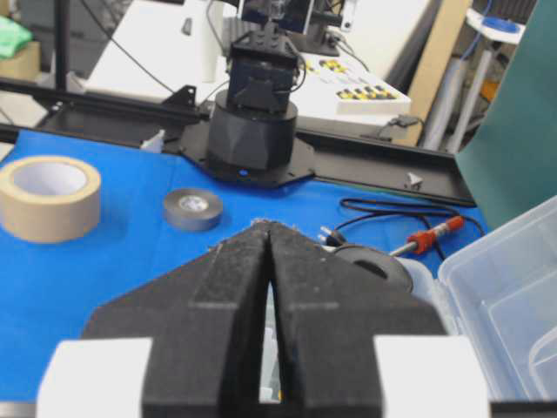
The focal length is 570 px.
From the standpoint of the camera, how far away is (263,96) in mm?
742

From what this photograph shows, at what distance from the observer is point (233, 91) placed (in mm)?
745

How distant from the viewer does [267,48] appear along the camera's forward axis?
707mm
